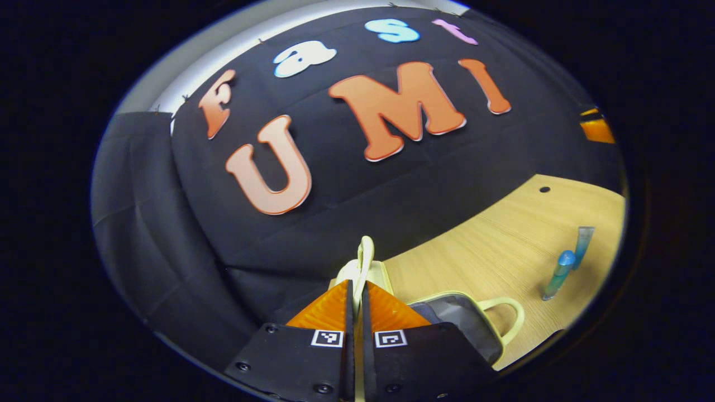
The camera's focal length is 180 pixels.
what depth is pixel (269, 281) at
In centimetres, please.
Approximately 68 centimetres
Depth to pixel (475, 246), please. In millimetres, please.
Approximately 484 millimetres
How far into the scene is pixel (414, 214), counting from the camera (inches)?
Approximately 24 inches
